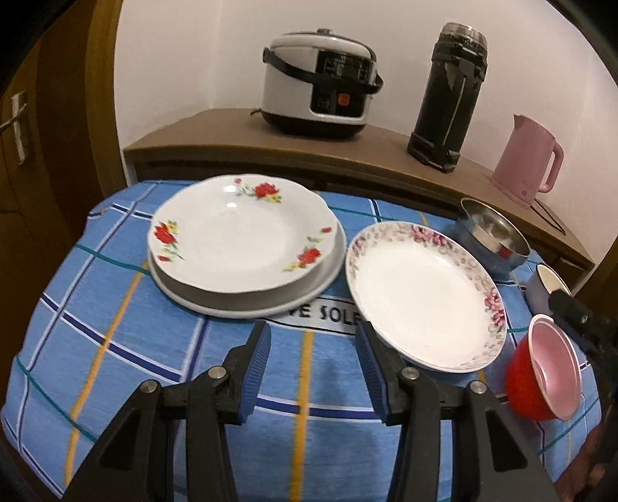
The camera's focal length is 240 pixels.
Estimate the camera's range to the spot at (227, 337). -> 15.8 centimetres or so.
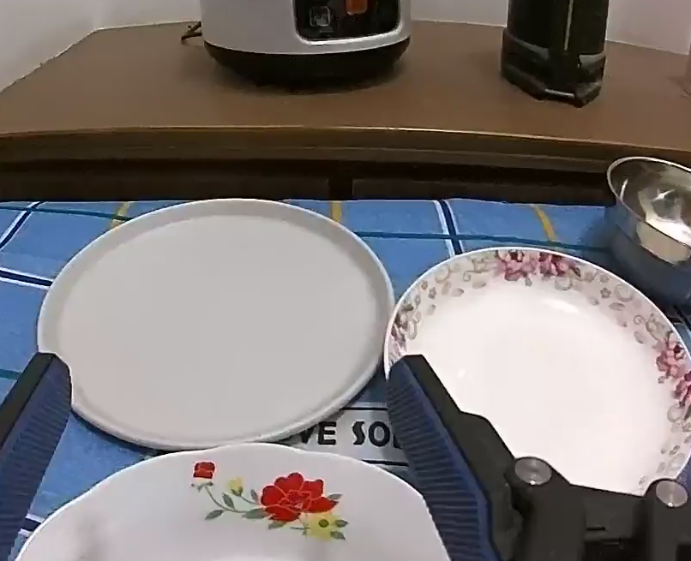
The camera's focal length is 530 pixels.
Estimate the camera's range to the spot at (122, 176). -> 40.9 centimetres or so.
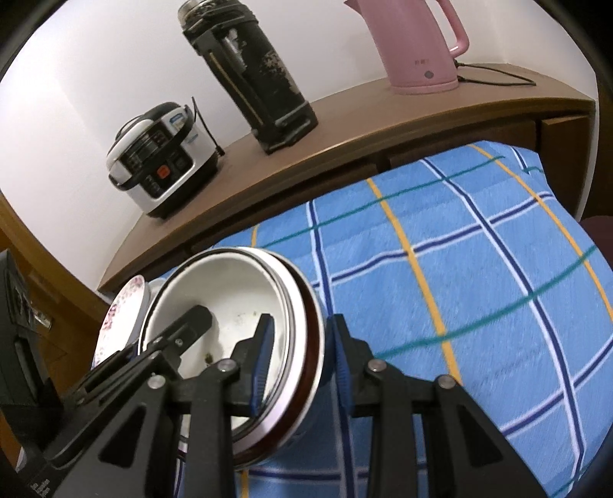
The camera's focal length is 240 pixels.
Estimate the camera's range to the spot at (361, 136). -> 25.7 centimetres or so.
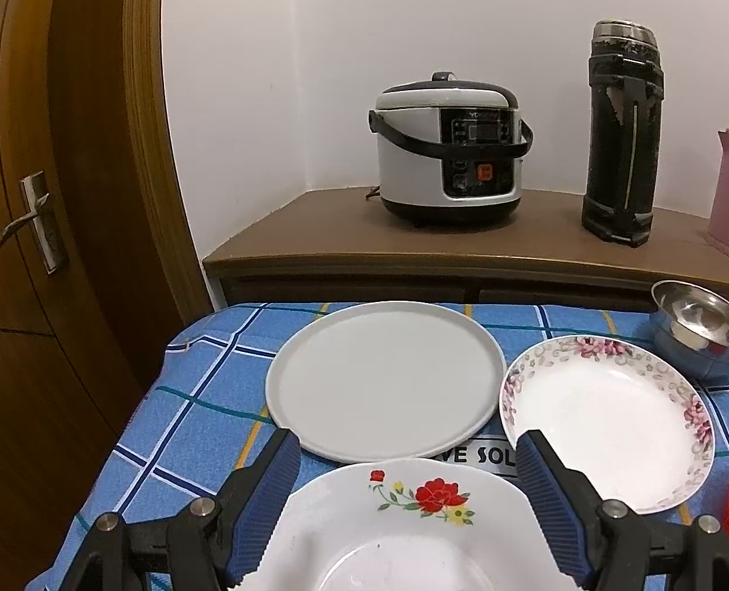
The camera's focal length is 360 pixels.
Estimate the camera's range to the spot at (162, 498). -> 20.1 centimetres or so.
